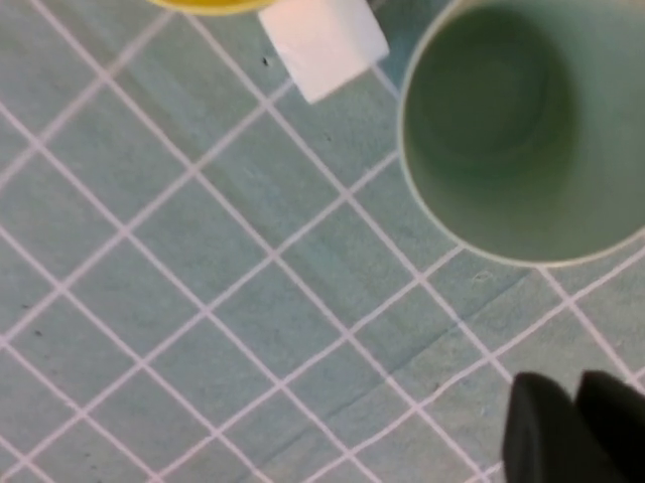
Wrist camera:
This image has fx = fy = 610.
Quick one: how much further out is pixel <242, 87> than pixel <641, 184>? A rough figure will do.
=> Seen from the camera, pixel <242, 87> lies further off than pixel <641, 184> by about 2 in.
i need the depth for pixel <641, 258>
A rough figure will do.
=> From where the picture was taken, pixel <641, 258> is about 10 in away.
how far is it pixel <33, 391> to pixel <641, 184>
A rough figure will do.
=> Measured in 3D, the distance from pixel <33, 391> to pixel <641, 184> is 10 in.
Please report the distance between the lens and pixel <244, 377>. A rough figure will do.
=> Relative to the camera, pixel <244, 377> sits at a depth of 11 in.
Distance of pixel <82, 203> from the lens? A rough figure will do.
=> Pixel <82, 203> appears at a camera distance of 10 in.
what is distance of pixel <33, 391> to the camera
A rough figure will do.
=> From where the picture was taken, pixel <33, 391> is about 11 in away.
Please determine how far apart pixel <244, 377> and pixel <82, 203> are. A rough figure will do.
=> The actual distance between pixel <244, 377> and pixel <82, 203> is close to 4 in.
Can you estimate how far pixel <641, 258> is from pixel <217, 459>? A rough figure will do.
=> The direct distance between pixel <217, 459> and pixel <641, 258> works out to 8 in.
